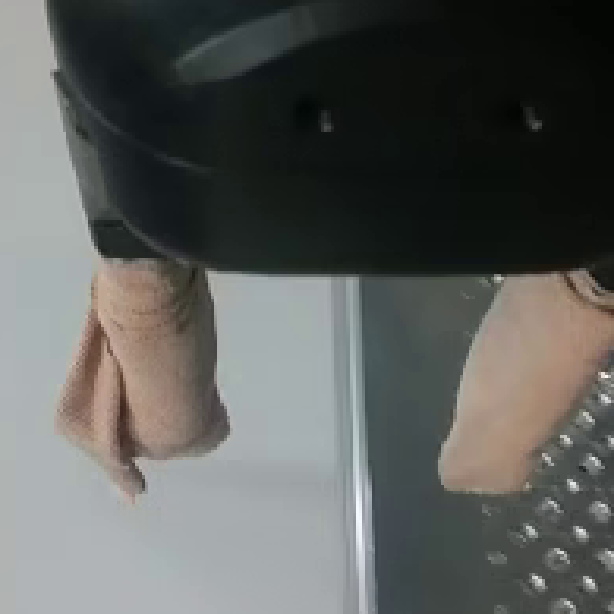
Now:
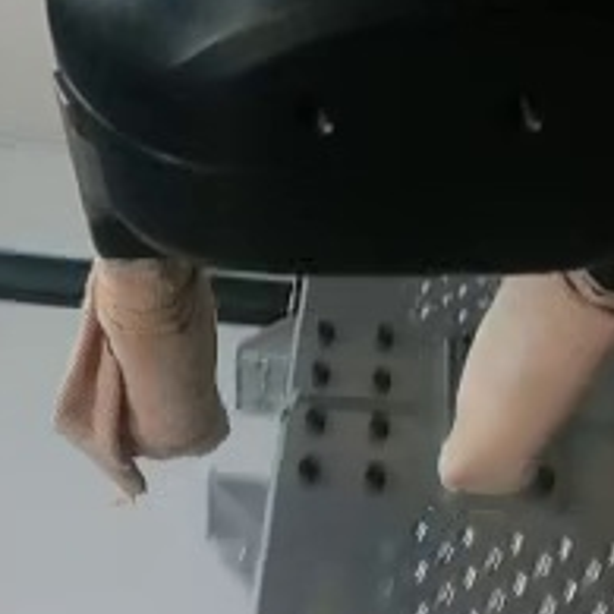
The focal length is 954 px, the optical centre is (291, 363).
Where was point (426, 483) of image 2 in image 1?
hidden
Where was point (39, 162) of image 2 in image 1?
out of view
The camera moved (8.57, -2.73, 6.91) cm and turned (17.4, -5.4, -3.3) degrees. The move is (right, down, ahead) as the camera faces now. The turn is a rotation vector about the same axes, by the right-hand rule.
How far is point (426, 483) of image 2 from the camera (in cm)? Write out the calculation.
Match in image 1: hidden, so can't triangulate
Estimated depth ≈ 42.5 cm
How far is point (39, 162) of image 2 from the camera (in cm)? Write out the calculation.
Match in image 1: out of view, so can't triangulate
Estimated depth ≈ 175.5 cm
